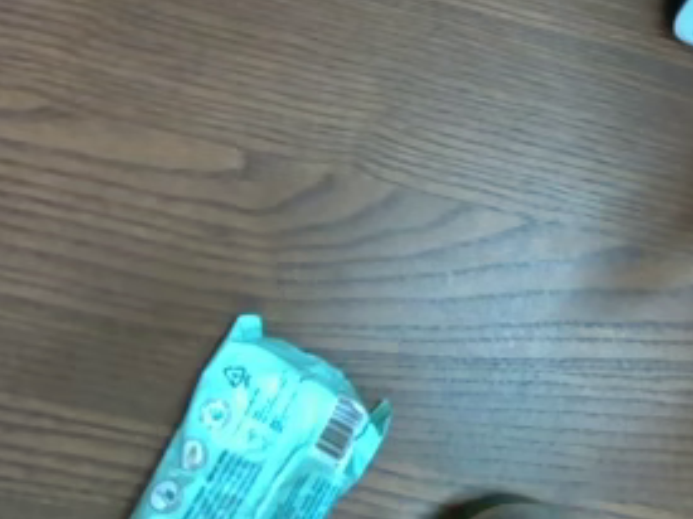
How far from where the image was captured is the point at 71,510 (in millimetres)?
354

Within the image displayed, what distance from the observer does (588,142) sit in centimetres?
37.4

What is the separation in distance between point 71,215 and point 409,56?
16.1cm

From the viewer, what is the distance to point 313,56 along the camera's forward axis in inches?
14.88

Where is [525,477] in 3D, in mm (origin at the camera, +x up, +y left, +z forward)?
(-98, -81, 356)

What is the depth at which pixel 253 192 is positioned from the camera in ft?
1.215

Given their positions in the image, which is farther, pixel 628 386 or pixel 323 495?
pixel 628 386

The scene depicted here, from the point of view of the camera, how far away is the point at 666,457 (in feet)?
1.171

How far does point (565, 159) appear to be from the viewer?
373 millimetres

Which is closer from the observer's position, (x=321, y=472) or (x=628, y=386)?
(x=321, y=472)

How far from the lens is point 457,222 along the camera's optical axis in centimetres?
36.9

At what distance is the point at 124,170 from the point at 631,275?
22.9cm

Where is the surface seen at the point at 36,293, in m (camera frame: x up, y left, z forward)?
(-0.015, 0.126, 0.365)

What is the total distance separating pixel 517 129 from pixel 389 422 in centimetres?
14.5

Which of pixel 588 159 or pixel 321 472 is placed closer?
pixel 321 472

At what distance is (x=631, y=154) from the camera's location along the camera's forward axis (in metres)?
0.374

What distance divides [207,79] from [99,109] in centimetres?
4.7

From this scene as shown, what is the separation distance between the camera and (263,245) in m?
0.368

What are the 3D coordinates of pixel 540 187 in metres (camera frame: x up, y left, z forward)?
(0.033, -0.090, 0.372)

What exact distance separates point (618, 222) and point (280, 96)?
0.163 m

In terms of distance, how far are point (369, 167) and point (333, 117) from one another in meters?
0.027
